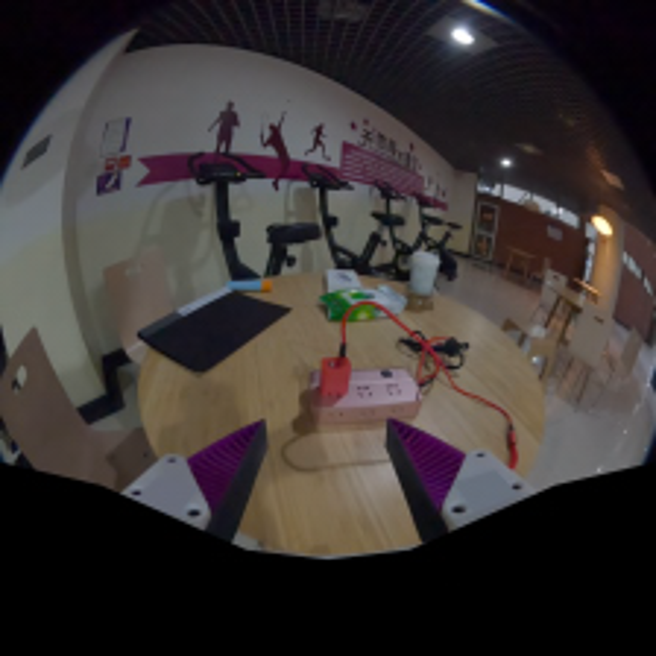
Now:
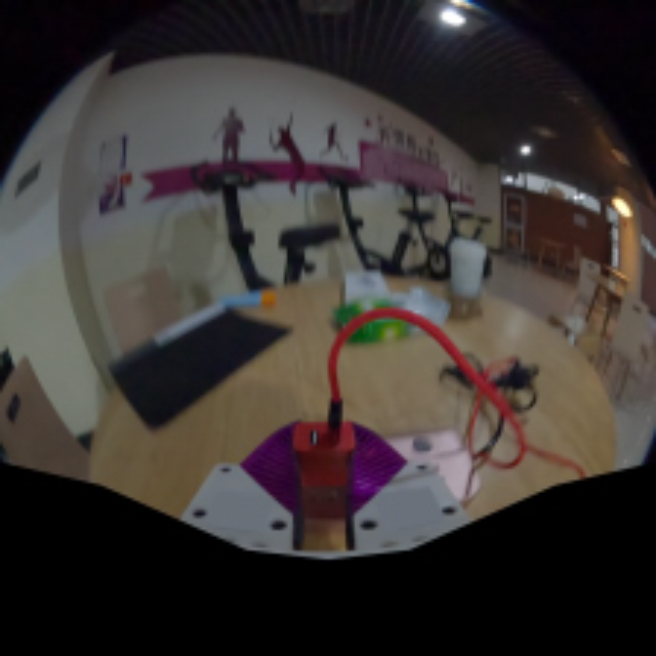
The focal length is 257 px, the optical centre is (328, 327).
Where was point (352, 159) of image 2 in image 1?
[334, 159]
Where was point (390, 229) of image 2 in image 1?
[362, 230]
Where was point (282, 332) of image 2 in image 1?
[286, 310]
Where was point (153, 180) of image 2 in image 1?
[149, 165]
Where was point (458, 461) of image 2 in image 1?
[410, 385]
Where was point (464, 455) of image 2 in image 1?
[413, 383]
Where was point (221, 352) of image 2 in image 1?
[239, 323]
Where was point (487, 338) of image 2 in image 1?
[434, 324]
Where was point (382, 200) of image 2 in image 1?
[357, 201]
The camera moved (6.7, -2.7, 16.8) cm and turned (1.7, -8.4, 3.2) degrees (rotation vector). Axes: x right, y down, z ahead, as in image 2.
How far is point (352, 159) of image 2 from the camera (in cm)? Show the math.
Same point in image 1: (334, 159)
Lens distortion: too large to triangulate
Depth by eye ≈ 230.6 cm
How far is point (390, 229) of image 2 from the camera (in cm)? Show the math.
Same point in image 1: (362, 230)
Lens distortion: too large to triangulate
Depth by eye ≈ 307.7 cm
